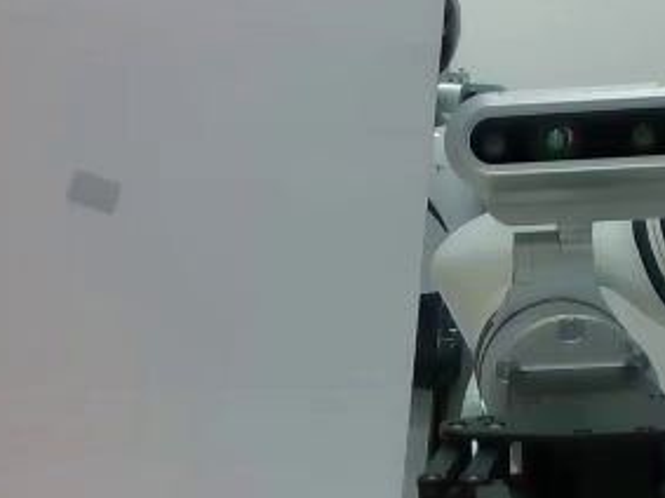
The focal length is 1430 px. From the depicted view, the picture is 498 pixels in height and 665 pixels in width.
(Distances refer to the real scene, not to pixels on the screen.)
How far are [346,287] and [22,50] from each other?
0.24 m

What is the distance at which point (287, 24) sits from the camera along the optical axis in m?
0.87

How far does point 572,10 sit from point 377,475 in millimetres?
2044

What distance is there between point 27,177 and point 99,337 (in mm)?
107

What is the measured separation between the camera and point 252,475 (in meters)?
0.88

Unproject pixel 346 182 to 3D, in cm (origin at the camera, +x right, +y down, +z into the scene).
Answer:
(0.9, -4.1, 87.4)

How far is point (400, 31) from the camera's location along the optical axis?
0.87 m

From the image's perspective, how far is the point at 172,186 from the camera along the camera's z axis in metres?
0.88

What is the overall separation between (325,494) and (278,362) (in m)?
0.09

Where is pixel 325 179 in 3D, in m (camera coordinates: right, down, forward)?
(-0.004, -0.042, 0.875)

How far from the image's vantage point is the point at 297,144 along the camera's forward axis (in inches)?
34.46

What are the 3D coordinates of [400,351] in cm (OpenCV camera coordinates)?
(4.2, 6.3, 87.4)

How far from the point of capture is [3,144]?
34.81 inches

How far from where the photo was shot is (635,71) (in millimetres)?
2781

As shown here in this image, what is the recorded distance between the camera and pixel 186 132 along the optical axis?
0.88m

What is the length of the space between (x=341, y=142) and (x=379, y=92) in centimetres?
3.7

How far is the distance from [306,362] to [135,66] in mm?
207

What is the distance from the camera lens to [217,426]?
880mm
